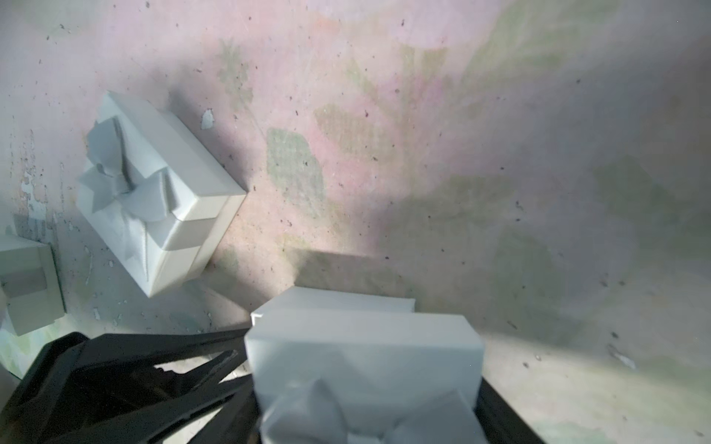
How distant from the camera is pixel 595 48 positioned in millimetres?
87

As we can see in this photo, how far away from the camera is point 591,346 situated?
0.101 meters

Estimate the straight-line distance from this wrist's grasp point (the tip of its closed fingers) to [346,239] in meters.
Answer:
0.059

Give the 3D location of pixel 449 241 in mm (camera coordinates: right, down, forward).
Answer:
(41, 5, 114)

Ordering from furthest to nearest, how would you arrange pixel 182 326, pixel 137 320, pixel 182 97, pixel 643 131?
pixel 137 320 > pixel 182 326 > pixel 182 97 > pixel 643 131

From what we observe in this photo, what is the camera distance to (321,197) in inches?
5.21

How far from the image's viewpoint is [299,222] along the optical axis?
13.9 centimetres

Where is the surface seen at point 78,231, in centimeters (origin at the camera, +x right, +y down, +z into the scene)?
(-24.7, 0.1, 21.9)

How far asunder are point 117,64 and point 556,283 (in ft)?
0.921

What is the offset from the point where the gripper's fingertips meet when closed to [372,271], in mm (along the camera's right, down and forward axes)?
(7, -31, 34)

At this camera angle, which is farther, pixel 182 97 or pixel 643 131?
pixel 182 97

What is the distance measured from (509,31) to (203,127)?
16.2 cm

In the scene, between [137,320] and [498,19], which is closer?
[498,19]

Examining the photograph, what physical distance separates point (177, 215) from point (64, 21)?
0.191 meters

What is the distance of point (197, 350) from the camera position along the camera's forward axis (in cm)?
14.1

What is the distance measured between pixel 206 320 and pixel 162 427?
87 mm

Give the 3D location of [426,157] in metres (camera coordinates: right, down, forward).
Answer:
(0.030, -0.030, 0.111)

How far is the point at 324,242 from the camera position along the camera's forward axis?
13.6 cm

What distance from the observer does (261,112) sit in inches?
5.35

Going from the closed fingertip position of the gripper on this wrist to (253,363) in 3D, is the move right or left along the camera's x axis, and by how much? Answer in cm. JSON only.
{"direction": "left", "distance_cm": 3.3}

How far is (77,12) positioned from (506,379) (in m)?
0.336

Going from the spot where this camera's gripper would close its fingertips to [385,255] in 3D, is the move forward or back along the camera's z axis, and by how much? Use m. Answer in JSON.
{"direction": "forward", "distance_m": 0.030}

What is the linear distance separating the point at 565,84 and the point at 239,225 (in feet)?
0.554

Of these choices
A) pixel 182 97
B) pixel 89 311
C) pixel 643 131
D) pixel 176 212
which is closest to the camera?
pixel 643 131

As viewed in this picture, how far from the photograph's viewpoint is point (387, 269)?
12.6cm

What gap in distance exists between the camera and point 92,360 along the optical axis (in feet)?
0.377

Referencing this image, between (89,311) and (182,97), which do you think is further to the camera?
(89,311)
